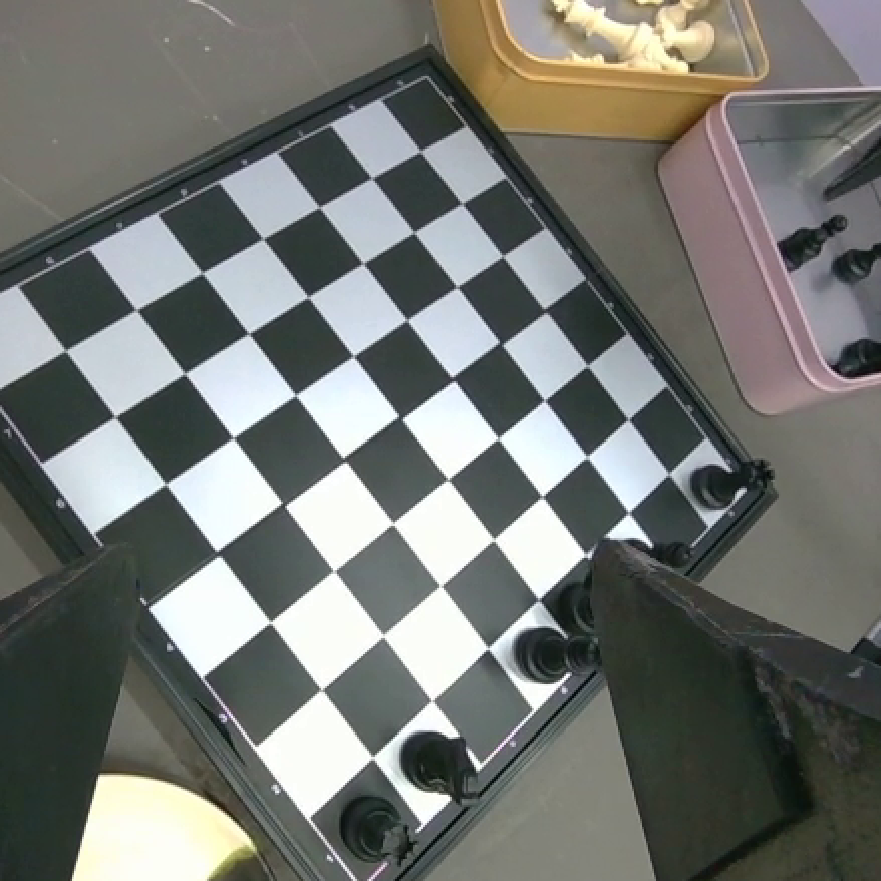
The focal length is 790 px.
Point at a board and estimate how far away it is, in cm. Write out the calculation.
Pixel: (330, 370)
Edges: (161, 181), (562, 721)
Span in the image = sqrt((562 - 161)^2 + (721 - 181)^2) = 673 px
Physical span: about 30.8 cm
Depth = focal length * physical span / span in the image = 790 * 30.8 / 673 = 36.2 cm
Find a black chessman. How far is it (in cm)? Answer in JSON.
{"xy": [855, 265], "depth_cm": 50.7}
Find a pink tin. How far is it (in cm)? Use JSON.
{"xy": [743, 179], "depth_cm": 43.0}
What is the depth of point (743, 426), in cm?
45.8
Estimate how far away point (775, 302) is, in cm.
42.8
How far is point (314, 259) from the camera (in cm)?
37.4
